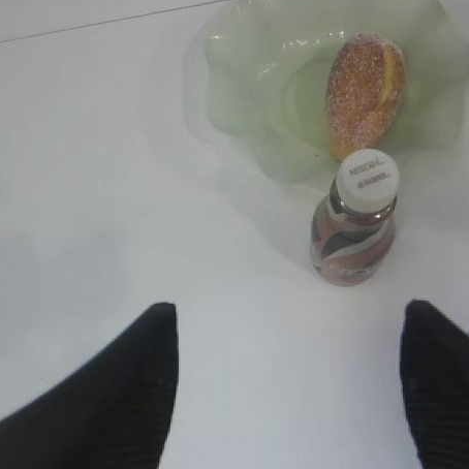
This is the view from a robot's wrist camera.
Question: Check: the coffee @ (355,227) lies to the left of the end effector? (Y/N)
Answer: N

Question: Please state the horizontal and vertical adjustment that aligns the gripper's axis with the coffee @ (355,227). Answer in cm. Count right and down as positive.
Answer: 3.9, 4.3

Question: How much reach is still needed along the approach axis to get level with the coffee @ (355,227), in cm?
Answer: 16.4

